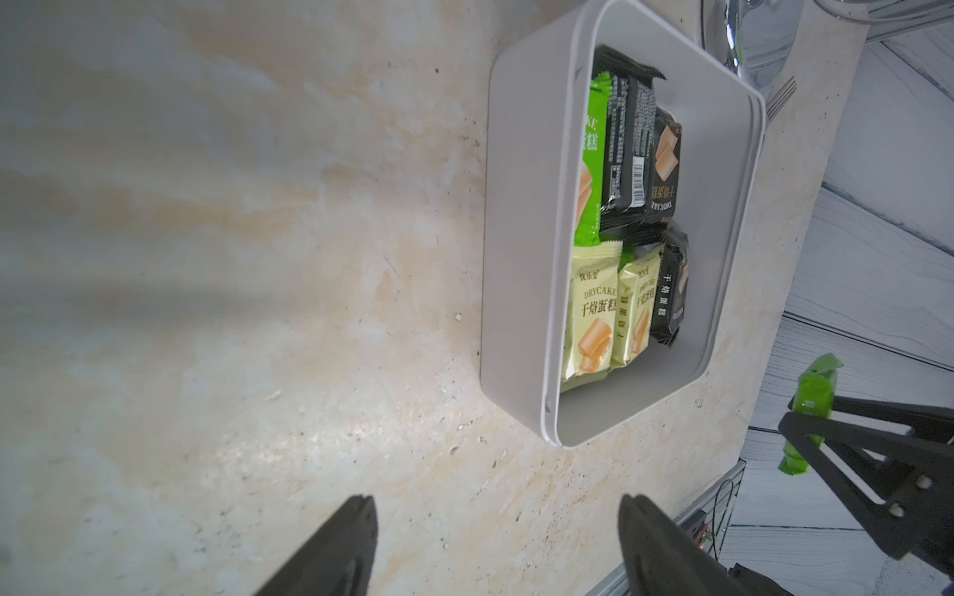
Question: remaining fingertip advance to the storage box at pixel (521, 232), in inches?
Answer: That'd be 3.5 in.

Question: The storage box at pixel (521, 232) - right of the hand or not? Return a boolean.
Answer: true

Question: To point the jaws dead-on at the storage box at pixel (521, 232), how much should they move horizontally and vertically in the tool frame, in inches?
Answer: Move 0.7 in to the right and 1.9 in up.

